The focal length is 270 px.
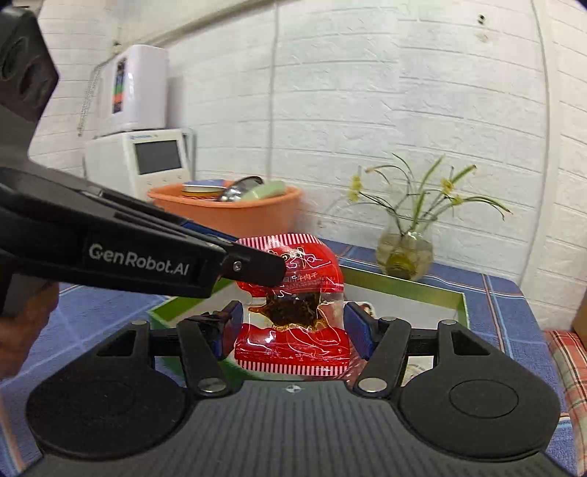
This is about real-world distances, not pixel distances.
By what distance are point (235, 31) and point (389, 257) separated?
2.483 ft

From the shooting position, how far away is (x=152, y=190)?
0.588 m

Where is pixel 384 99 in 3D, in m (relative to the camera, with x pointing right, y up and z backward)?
(0.195, 0.301, -0.517)

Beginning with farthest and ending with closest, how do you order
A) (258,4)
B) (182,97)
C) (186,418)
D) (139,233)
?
(182,97), (258,4), (139,233), (186,418)

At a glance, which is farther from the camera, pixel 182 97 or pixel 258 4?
pixel 182 97

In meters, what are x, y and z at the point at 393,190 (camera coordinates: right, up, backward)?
(0.215, 0.102, -0.564)

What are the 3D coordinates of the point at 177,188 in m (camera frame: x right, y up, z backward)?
(-0.299, 0.125, -0.642)

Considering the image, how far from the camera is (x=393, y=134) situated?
1.744 feet

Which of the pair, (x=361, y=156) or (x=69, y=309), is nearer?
(x=69, y=309)

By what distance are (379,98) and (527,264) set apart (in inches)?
19.49

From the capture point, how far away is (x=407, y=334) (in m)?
0.083

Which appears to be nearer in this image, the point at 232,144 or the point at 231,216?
the point at 231,216

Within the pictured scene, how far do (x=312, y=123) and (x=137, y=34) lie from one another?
1004mm

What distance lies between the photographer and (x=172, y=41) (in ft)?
2.481

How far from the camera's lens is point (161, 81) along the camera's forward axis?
2.263 feet

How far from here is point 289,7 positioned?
0.539 meters

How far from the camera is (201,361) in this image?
6.5 cm

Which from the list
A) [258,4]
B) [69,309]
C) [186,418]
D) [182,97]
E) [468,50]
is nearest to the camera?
[186,418]

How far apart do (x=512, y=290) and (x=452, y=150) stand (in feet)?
1.039

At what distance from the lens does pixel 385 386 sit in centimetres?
5.4

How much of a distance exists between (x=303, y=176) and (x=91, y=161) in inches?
30.85

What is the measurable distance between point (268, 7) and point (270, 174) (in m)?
0.504

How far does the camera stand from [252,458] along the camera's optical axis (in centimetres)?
3.5
